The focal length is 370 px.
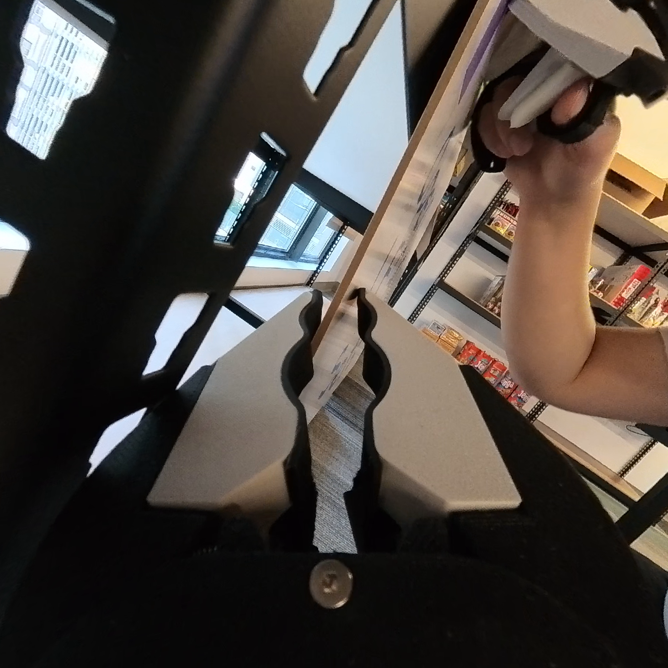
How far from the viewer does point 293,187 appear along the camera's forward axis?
6.533 feet

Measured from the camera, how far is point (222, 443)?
0.248 ft

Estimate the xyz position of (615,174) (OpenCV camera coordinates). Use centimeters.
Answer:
(206.6, -116.9, 262.5)

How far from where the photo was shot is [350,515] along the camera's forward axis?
0.303 meters

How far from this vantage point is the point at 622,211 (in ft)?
8.489

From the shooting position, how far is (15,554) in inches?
2.75

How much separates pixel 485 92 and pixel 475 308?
2.802 m

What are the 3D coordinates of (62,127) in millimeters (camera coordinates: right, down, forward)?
(-35, -27, 49)

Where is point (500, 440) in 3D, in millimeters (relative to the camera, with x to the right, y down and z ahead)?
(34, 21, 74)

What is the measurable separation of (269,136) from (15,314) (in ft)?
0.152

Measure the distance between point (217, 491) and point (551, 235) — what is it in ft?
1.071

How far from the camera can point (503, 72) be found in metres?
0.200

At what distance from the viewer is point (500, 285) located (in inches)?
113.08

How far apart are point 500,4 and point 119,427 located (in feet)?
1.117

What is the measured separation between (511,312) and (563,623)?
350 millimetres

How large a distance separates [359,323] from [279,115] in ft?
0.251

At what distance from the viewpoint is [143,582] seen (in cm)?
5.2

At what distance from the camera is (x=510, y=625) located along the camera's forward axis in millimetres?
46
